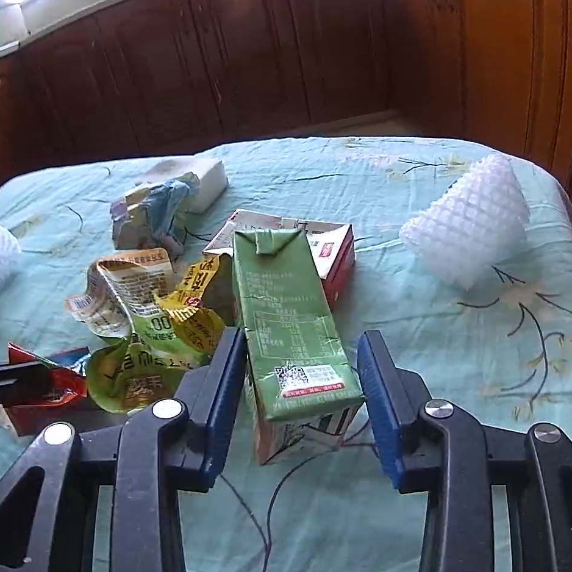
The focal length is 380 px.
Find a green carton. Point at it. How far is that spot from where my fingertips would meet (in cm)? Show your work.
Where the fingertips would meet: at (302, 344), depth ≈ 12.9 cm
Green carton: at (291, 329), depth ≈ 12.3 cm
Forward = object depth - fingertip depth = 12.3 - 12.9 = -0.6 cm
Right of the fingertips ≈ -0.4 cm
Down from the fingertips ≈ -0.7 cm
Distance = sqrt(forward^2 + right^2 + down^2) = sqrt((-0.6)^2 + (-0.4)^2 + (-0.7)^2) = 1.0 cm
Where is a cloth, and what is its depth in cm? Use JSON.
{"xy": [444, 353], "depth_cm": 18.0}
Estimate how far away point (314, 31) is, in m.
1.260
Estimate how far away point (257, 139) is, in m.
1.499
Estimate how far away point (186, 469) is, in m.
0.065
